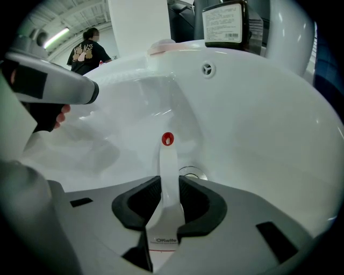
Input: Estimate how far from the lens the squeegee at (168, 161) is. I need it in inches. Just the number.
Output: 4.2
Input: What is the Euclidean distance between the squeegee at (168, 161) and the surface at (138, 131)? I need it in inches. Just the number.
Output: 3.8
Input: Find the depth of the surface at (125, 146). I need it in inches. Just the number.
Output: 5.8
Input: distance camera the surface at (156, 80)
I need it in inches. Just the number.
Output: 6.2
